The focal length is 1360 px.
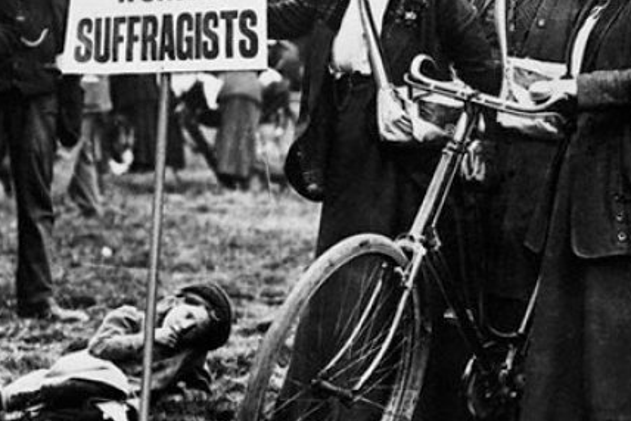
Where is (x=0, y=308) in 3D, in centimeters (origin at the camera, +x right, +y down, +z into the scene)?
(-187, 58, 809)

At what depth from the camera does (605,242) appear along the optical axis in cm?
449

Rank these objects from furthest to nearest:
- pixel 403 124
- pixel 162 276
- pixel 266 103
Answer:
pixel 266 103, pixel 162 276, pixel 403 124

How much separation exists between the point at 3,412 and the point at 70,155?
1338cm

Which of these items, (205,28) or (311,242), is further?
(311,242)

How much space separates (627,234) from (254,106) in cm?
1086

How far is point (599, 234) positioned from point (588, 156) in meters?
0.28

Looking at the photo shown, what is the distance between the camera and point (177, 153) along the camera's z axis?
16.3 m

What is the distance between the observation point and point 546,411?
4597mm

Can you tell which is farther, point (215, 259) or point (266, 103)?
point (266, 103)

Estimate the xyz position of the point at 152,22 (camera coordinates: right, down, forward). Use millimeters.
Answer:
(-599, -691, 5008)

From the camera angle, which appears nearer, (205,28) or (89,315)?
(205,28)

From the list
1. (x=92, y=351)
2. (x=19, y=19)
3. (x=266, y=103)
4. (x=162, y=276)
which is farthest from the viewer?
(x=266, y=103)

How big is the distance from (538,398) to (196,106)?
11.5 m

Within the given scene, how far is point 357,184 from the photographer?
501cm

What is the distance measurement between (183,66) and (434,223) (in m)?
1.13

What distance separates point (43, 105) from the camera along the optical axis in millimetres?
7782

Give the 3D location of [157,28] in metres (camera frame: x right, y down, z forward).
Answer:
(-0.58, -0.67, 5.00)

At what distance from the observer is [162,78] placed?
5.04 metres

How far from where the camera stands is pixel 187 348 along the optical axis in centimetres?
601

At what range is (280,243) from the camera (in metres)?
11.5

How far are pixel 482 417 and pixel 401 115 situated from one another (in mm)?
1144

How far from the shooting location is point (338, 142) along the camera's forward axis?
5.04m
